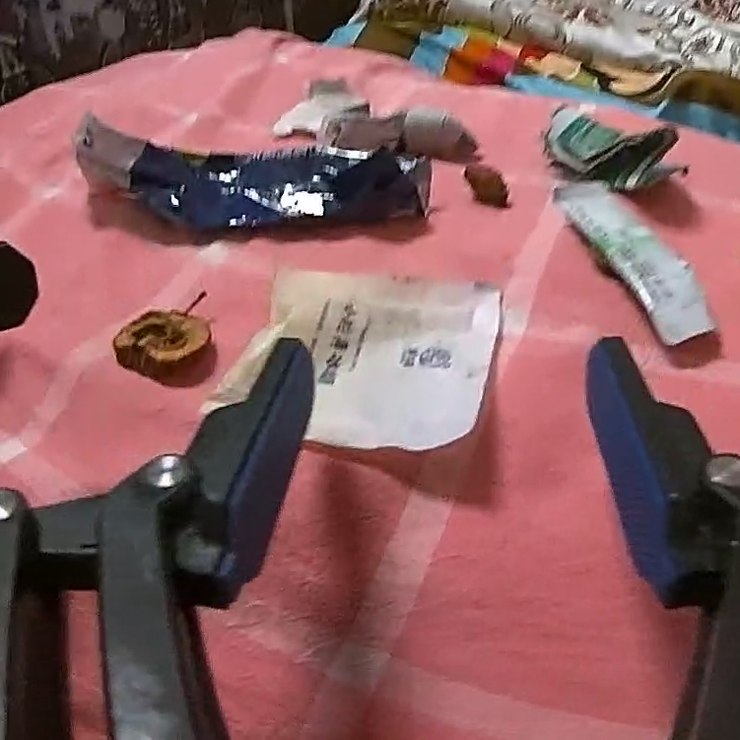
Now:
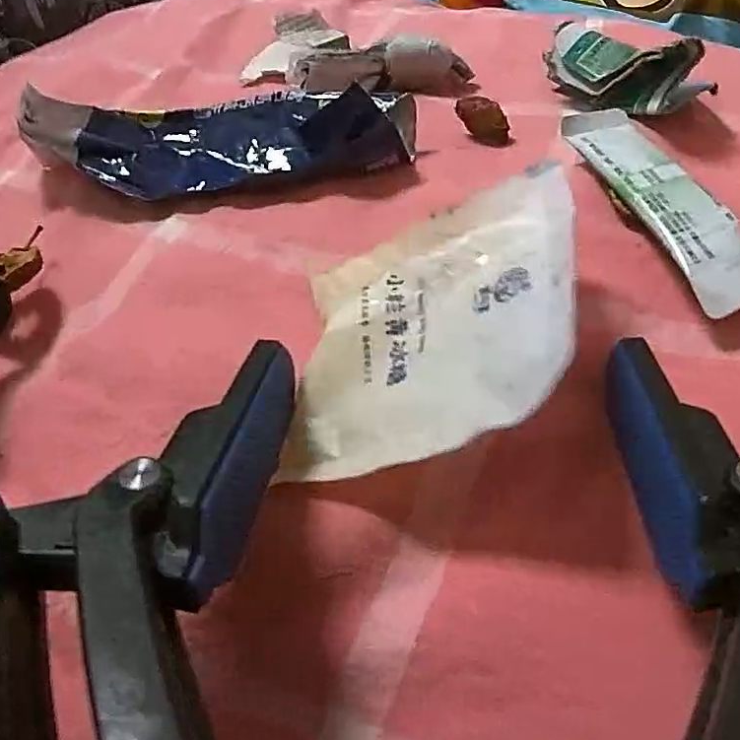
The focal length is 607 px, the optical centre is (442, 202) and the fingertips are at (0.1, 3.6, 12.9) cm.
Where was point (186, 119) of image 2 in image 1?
[227, 162]
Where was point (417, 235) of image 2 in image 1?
[429, 273]
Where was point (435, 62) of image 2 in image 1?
[446, 133]
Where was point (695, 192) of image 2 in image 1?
[660, 248]
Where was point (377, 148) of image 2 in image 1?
[399, 201]
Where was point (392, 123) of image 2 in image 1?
[412, 182]
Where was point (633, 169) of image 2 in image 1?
[609, 229]
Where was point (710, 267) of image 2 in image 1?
[668, 305]
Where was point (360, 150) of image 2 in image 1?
[383, 201]
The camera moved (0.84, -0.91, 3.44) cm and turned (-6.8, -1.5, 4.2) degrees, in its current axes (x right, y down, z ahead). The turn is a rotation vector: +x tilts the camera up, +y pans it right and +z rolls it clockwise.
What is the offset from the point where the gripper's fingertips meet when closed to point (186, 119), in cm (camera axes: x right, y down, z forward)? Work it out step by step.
In image 1: (227, 162)
Lens distortion: too large to triangulate
Depth ≈ 20.7 cm
Right of the camera ≈ -9.4 cm
Down from the camera ≈ -3.0 cm
Offset = (right, down, depth) - fingertips = (-9.4, -3.0, 20.7) - (0.1, 3.6, 12.9) = (-9.5, -6.6, 7.8) cm
Between the fingers? no
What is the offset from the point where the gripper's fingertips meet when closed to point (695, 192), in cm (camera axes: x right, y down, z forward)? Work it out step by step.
In image 1: (660, 248)
Lens distortion: too large to triangulate
Depth ≈ 14.6 cm
Right of the camera ≈ 6.5 cm
Down from the camera ≈ -0.2 cm
Offset = (right, down, depth) - fingertips = (6.5, -0.2, 14.6) - (0.1, 3.6, 12.9) = (6.4, -3.8, 1.7) cm
Between the fingers? no
